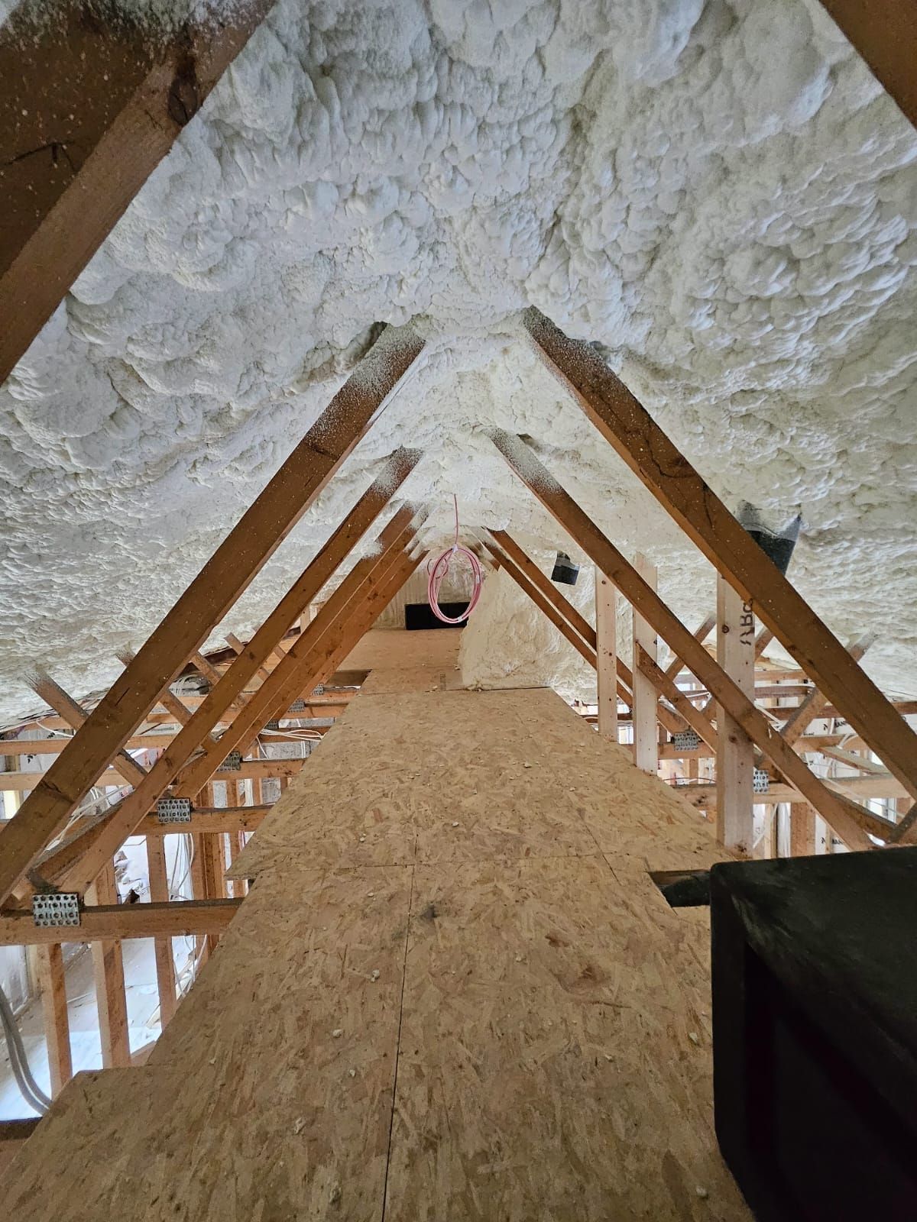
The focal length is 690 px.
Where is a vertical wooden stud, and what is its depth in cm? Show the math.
Pixel: (729, 727)
Endpoints: (719, 576), (739, 852)
Size in pixels = √((739 − 719)² + (852 − 576)²) = 277 px
Actual size ≈ 84.0 cm
Distance = focal length × actual size ÷ size in pixels = 690 × 84.0 ÷ 277 = 209.2 cm
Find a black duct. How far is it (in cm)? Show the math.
Pixel: (770, 535)
Endpoints: (739, 506), (792, 554)
Size in pixels = √((792 − 739)² + (554 − 506)²) = 72 px
Actual size ≈ 21.5 cm
Distance = focal length × actual size ÷ size in pixels = 690 × 21.5 ÷ 72 = 206.0 cm
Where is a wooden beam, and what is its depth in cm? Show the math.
Pixel: (678, 635)
Endpoints: (494, 429), (865, 847)
Size in pixels = √((865 − 494)² + (847 − 429)²) = 559 px
Actual size ≈ 172.3 cm
Distance = focal length × actual size ÷ size in pixels = 690 × 172.3 ÷ 559 = 212.7 cm
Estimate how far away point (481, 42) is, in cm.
100.9
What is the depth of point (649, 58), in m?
1.014
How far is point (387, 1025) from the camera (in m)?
1.232
